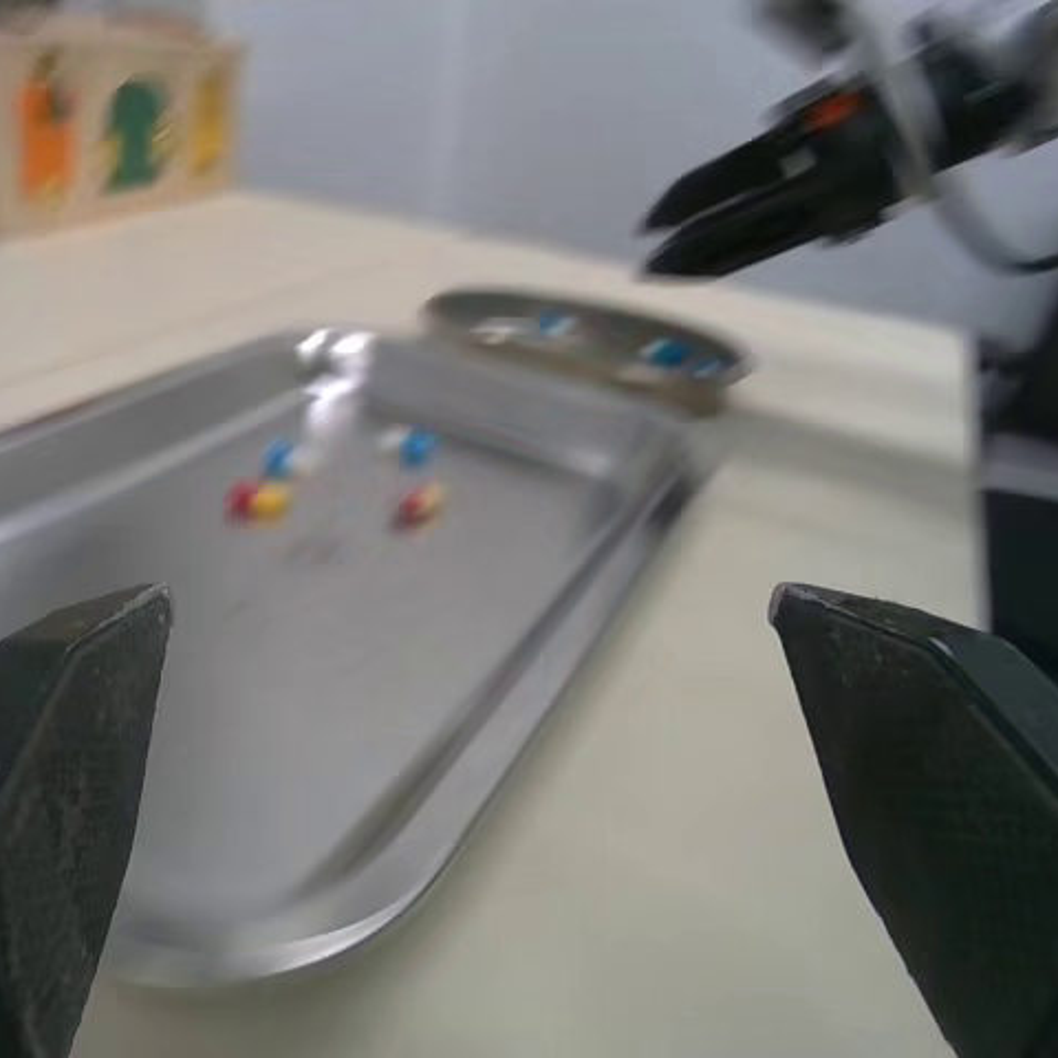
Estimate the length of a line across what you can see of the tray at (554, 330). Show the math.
Actual span ~ 17.2 cm
Edge pixels: (436, 296), (735, 383)
Apparent span = sqrt((735 - 436)**2 + (383 - 296)**2) = 311 px
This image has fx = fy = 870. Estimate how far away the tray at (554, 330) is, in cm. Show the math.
Distance = focal length * actual span / apparent span = 870 * 17.2 / 311 = 48.1 cm
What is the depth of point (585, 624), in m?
0.228
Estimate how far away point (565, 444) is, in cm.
36.9
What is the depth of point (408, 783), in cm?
20.4
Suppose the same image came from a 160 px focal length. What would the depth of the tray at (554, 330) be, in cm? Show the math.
Distance = focal length * actual span / apparent span = 160 * 17.2 / 311 = 8.8 cm
